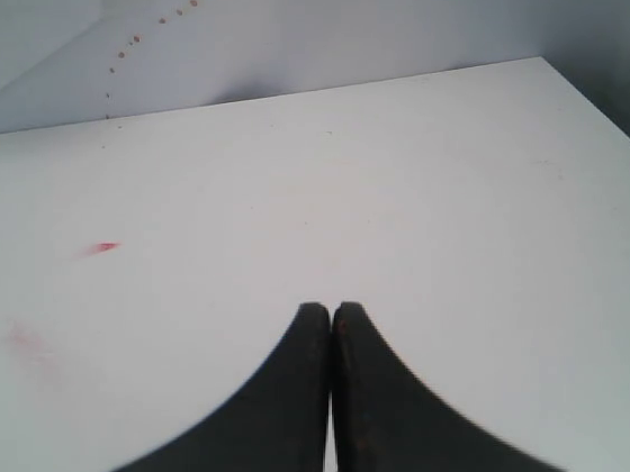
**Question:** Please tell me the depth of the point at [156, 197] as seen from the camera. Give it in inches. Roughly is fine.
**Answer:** 22 inches

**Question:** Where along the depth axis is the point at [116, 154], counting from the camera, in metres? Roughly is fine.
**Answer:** 0.64 metres

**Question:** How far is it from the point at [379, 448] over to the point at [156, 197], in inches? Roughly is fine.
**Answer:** 20 inches

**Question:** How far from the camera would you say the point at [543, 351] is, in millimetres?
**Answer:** 334 millimetres

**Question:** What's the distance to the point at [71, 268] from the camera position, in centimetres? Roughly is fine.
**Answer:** 47 centimetres

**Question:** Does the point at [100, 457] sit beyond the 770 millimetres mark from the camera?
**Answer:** nope

